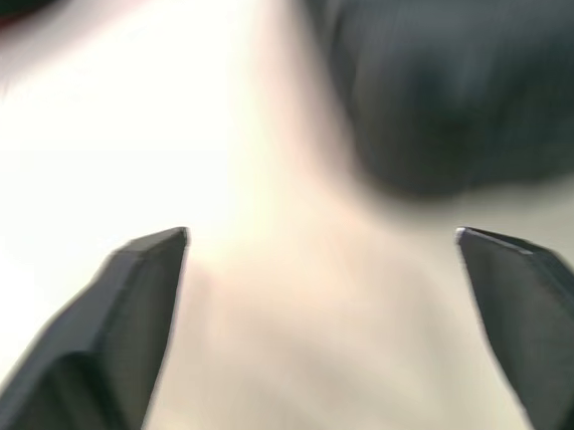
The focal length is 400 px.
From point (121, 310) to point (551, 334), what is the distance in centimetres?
7.2

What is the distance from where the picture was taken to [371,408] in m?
0.103

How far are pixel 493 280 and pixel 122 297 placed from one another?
7.6 centimetres

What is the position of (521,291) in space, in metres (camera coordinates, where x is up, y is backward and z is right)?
(-0.015, -0.076, 0.045)

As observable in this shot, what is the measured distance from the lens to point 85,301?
0.065m

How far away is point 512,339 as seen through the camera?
0.078m

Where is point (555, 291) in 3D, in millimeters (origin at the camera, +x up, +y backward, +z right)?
(-13, -67, 46)

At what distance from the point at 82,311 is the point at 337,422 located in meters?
0.072

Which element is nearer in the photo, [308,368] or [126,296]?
[126,296]

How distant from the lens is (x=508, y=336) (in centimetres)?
7.9

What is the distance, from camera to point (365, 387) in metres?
0.107

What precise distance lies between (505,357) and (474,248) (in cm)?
2.6

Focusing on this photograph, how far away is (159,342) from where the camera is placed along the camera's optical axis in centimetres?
8.0

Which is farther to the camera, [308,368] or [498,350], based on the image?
[308,368]

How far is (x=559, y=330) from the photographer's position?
0.213 ft

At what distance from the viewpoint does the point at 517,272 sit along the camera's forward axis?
7.7 centimetres

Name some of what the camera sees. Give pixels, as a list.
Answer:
- case (471, 78)
